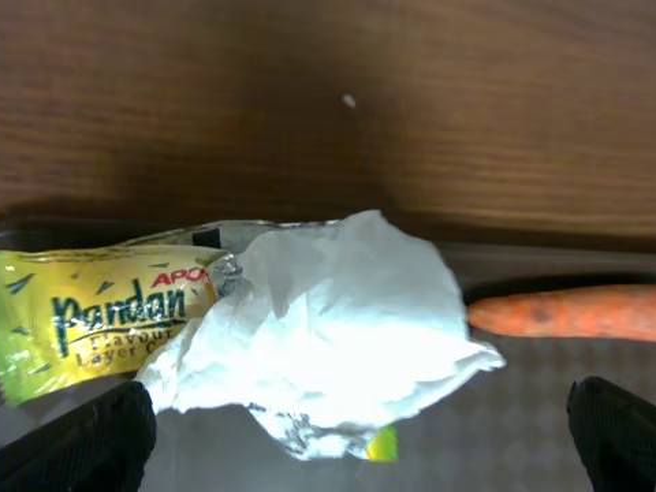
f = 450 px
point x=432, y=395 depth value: 16.7 cm
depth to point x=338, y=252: 14.7 cm
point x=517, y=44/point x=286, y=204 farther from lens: Point x=517, y=44
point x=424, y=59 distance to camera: 21.8 cm
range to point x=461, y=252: 20.5 cm
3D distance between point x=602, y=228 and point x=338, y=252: 16.8 cm
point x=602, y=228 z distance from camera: 23.0 cm
